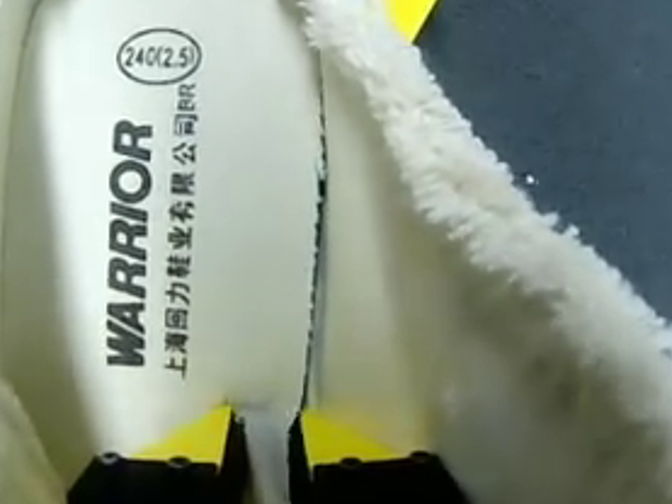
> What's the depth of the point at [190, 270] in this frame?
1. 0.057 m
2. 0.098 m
2
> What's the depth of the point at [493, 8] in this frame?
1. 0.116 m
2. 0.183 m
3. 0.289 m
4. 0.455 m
1
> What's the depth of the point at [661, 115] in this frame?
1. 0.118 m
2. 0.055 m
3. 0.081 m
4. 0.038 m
1
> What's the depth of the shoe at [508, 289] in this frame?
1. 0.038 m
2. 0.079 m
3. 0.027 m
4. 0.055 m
4
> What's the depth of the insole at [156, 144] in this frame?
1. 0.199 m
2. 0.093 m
2
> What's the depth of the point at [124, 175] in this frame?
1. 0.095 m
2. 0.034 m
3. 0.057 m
1
